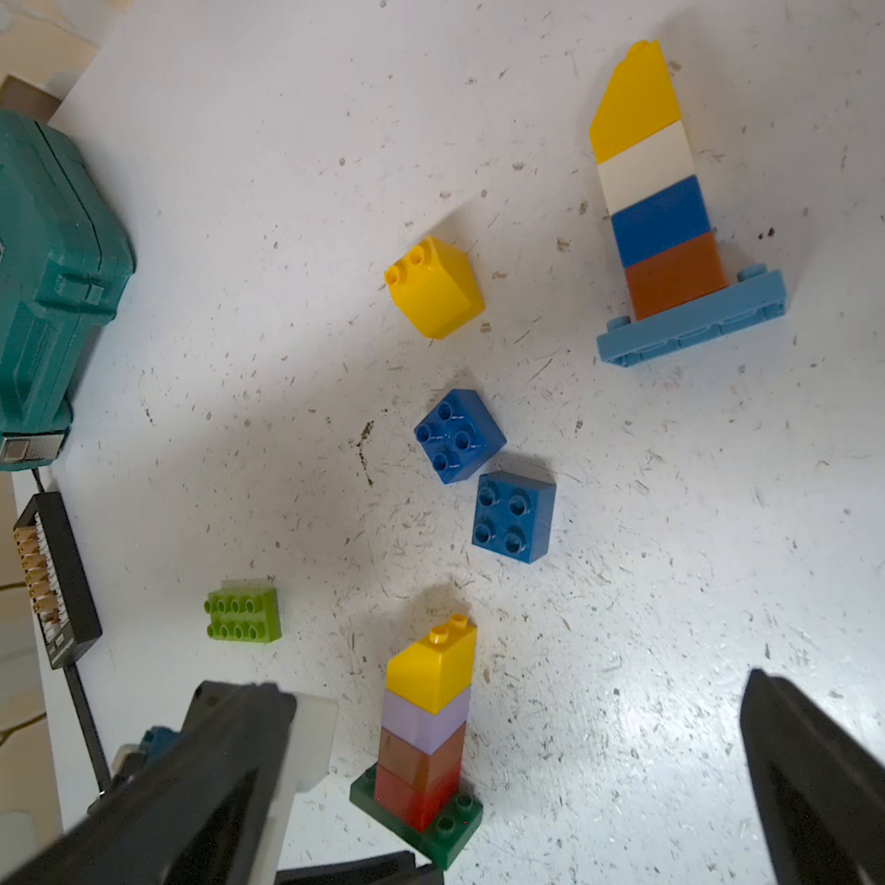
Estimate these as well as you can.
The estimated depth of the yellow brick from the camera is 235 millimetres.
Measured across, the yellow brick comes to 41 millimetres.
